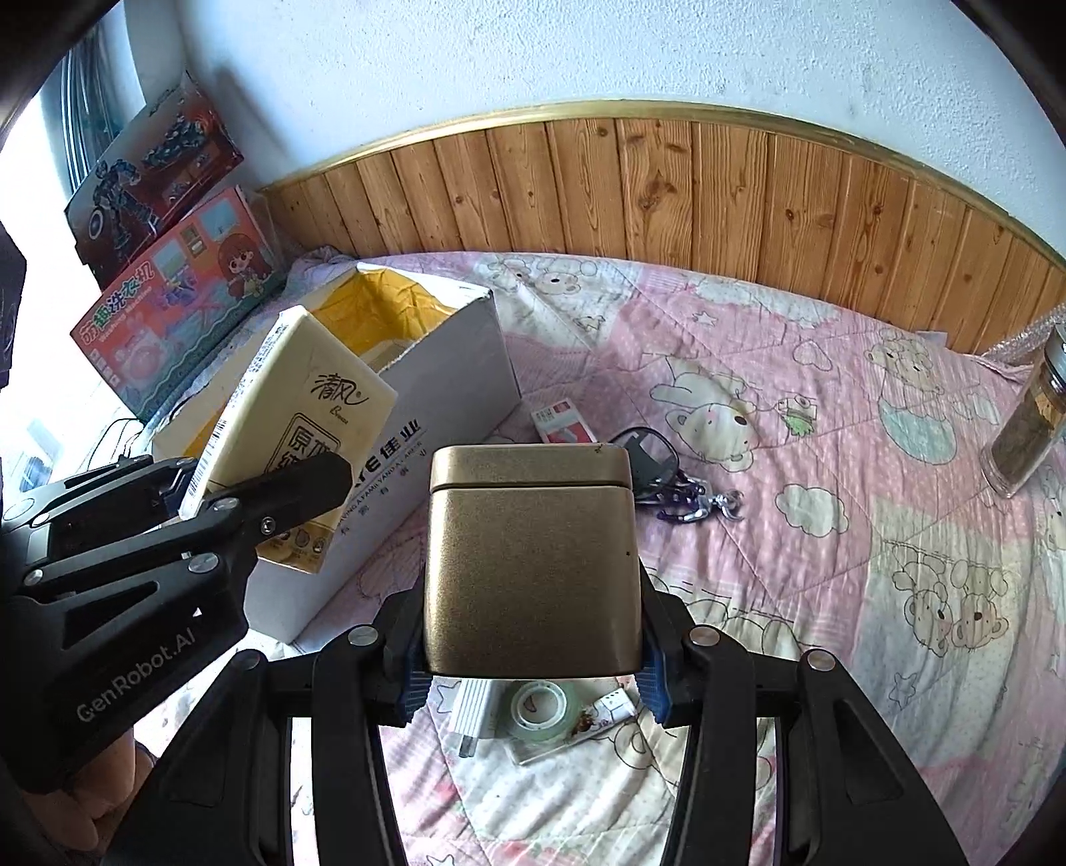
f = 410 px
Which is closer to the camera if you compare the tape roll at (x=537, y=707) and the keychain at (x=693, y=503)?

the tape roll

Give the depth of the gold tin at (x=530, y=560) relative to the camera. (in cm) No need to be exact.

8 cm

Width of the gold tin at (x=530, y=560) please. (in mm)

45 mm

